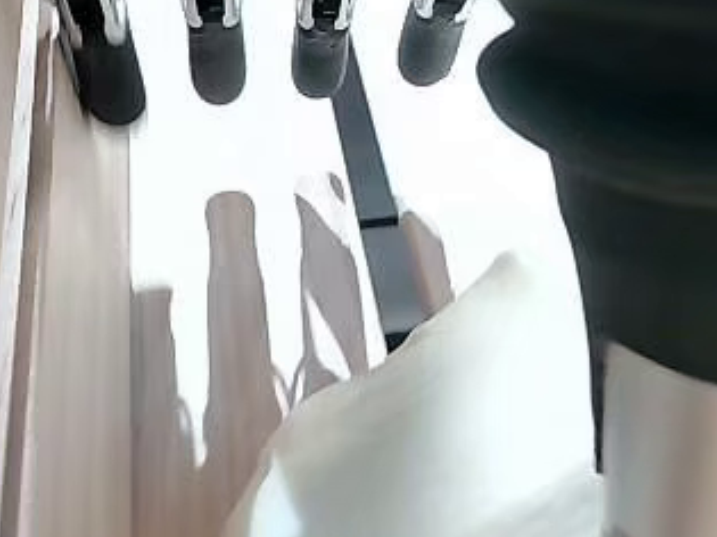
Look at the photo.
### What depth would a depth sensor at the camera report for the spot at x=231, y=39? No need to be exact. Reply in plain English.
16 centimetres from the camera.

### What depth would a depth sensor at the camera report for the spot at x=588, y=292? No need to be exact. Reply in plain English.
8 centimetres from the camera.

### What depth would a depth sensor at the camera report for the spot at x=711, y=342? No need to be exact. Reply in plain English.
7 centimetres from the camera.

